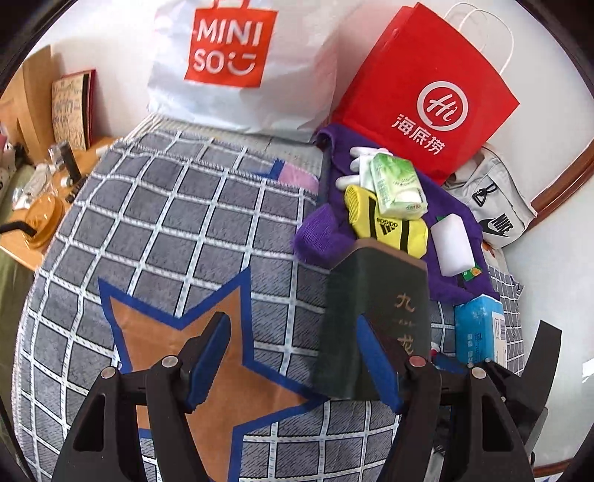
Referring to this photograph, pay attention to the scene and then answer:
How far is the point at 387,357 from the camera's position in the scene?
77 mm

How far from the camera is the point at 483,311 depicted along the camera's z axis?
211 mm

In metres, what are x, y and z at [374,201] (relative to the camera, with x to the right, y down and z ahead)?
(0.088, -0.061, 0.232)

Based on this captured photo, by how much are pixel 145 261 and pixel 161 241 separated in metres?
0.023

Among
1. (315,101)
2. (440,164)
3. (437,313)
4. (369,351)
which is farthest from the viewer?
(440,164)

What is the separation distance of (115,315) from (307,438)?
177 mm

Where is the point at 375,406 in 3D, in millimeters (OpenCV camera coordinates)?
(76, 138, 169)

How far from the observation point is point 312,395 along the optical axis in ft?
0.520

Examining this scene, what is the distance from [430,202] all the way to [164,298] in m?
0.416

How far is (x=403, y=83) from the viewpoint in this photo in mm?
210

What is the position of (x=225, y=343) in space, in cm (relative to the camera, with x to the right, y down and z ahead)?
(-3.4, 4.3, 10.5)

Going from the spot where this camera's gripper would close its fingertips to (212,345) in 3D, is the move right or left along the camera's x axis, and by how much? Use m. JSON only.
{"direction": "left", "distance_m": 0.034}

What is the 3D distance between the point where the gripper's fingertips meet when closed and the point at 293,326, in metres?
0.050

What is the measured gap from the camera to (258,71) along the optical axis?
0.528 ft

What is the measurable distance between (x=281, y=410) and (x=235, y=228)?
6.21 inches

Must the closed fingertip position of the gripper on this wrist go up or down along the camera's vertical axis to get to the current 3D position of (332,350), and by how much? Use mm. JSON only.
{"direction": "down", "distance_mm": 32}

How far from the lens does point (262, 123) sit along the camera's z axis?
231 millimetres

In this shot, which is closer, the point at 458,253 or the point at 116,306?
the point at 116,306

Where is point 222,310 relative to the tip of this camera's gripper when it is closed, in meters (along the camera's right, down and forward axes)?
(-0.053, 0.005, 0.034)

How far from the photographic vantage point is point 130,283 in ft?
0.470

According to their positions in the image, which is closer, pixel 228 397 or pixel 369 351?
pixel 369 351

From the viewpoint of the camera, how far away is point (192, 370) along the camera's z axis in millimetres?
69

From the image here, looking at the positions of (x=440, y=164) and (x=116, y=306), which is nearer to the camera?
(x=116, y=306)

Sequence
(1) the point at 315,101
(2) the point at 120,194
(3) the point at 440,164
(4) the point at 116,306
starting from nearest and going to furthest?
(4) the point at 116,306
(2) the point at 120,194
(1) the point at 315,101
(3) the point at 440,164

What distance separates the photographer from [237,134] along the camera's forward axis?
25.3 cm

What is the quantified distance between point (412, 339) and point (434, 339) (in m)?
0.130

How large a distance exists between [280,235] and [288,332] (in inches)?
3.45
